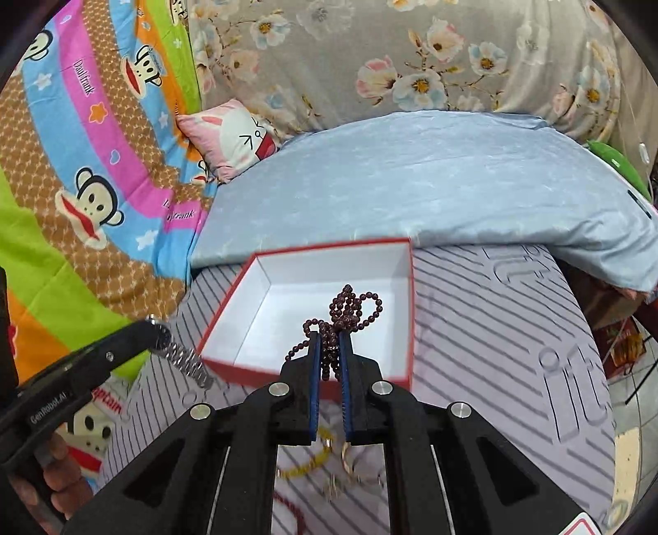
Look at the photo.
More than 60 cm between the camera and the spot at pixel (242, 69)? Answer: yep
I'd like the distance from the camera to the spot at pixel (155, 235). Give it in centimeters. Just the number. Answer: 49.9
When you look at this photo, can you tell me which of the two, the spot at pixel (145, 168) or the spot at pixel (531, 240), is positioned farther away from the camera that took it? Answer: spot at pixel (145, 168)
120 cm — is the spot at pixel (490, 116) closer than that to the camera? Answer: yep
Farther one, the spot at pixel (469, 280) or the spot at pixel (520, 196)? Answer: spot at pixel (520, 196)
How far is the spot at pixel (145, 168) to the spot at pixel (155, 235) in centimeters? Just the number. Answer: 24.9
